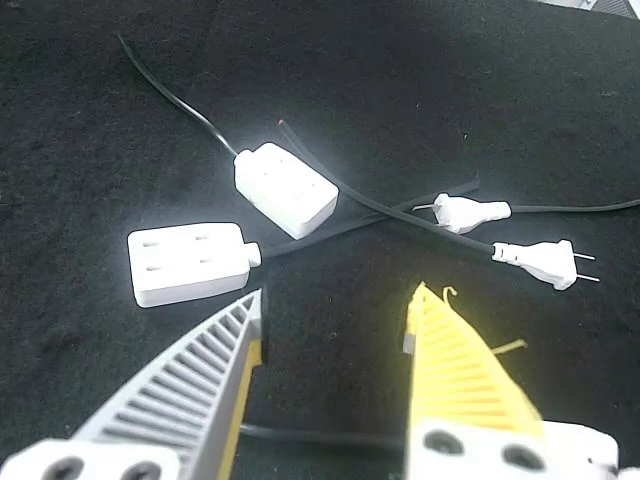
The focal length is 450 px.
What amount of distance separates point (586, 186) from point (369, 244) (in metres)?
0.140

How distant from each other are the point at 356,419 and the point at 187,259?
95 mm

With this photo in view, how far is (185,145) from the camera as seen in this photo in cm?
25.0

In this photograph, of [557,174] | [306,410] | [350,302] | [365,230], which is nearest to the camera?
[306,410]

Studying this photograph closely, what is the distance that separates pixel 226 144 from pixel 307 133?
4.8cm

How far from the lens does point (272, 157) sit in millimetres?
228

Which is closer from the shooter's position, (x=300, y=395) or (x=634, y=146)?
(x=300, y=395)

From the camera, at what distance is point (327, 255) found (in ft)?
0.732

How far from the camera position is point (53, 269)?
0.665 feet

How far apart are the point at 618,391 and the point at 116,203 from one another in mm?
248

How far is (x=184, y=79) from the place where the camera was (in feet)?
0.913

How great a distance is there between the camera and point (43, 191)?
22.3cm

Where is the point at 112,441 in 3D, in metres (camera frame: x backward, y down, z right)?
(-0.074, 0.034, -0.032)

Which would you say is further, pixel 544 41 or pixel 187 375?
pixel 544 41

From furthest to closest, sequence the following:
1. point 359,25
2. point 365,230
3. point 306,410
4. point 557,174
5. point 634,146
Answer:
1. point 359,25
2. point 634,146
3. point 557,174
4. point 365,230
5. point 306,410

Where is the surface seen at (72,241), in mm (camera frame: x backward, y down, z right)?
(-211, 4, -109)

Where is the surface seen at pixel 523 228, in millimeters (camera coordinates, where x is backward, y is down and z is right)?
(-245, -2, 115)

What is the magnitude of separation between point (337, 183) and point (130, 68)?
5.90 inches

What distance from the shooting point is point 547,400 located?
0.197m

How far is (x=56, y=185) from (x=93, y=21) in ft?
0.444

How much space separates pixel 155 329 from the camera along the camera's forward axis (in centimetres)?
19.4

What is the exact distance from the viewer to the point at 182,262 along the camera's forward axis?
0.623 ft

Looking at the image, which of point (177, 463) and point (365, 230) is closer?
point (177, 463)
